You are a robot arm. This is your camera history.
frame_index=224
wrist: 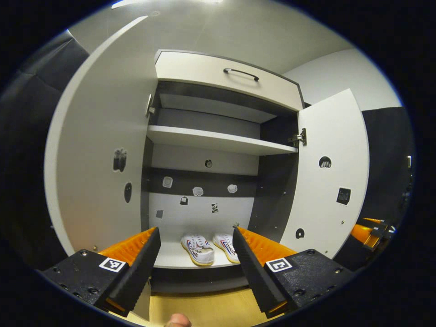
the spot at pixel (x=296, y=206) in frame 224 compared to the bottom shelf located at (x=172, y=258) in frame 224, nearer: The bottom shelf located at (x=172, y=258) in frame 224
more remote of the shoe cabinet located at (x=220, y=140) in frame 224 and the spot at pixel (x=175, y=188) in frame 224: The spot at pixel (x=175, y=188) in frame 224
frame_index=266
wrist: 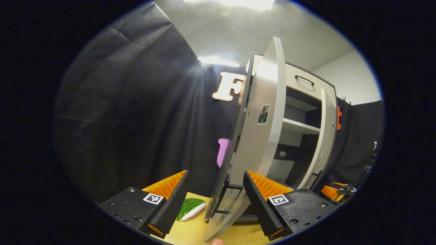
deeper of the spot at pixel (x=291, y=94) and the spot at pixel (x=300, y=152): The spot at pixel (x=300, y=152)
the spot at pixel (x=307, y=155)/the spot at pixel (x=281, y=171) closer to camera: The spot at pixel (x=307, y=155)
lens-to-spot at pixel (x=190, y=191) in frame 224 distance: 58.3 cm
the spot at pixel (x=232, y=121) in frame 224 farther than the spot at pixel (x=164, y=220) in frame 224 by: 9.1 cm
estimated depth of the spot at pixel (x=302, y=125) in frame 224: 42.5 cm
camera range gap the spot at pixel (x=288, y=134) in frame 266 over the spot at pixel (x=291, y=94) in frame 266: 16.1 cm
